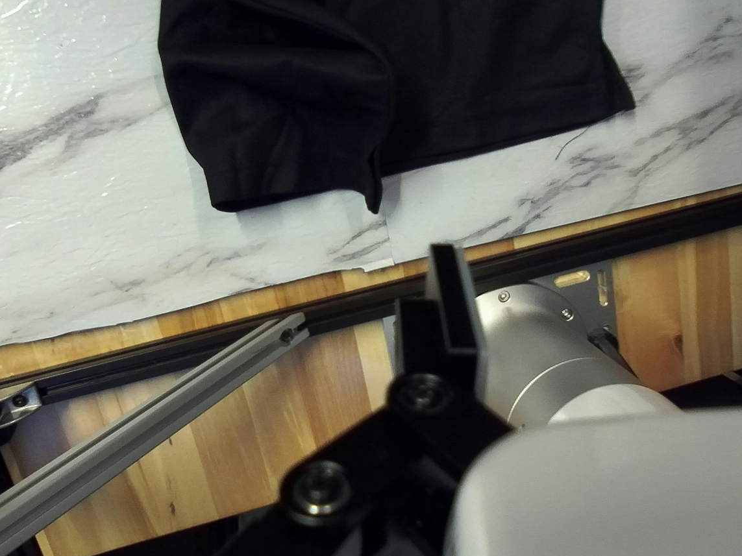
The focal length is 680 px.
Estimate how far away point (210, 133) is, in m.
0.449
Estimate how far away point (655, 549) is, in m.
0.065
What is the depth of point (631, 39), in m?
0.490
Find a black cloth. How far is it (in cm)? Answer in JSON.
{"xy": [381, 45], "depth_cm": 45.6}
